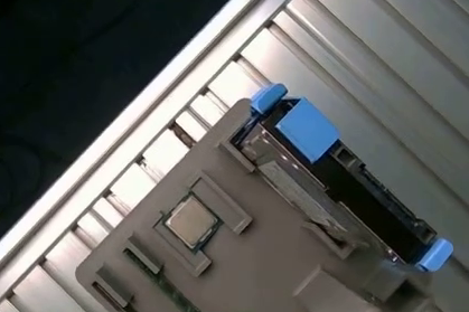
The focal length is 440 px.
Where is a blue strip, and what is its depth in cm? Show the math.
Location: (306, 126)
Edge pixels: (289, 110), (328, 149)
Size in the image = √((328 - 289)² + (149 - 110)²) = 55 px
Actual size ≈ 2.6 cm
Distance from the camera = focal length · actual size / size in the image = 440 · 2.6 / 55 = 20.8 cm
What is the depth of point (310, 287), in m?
0.346
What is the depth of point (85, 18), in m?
1.202
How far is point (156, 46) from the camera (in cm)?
120.1
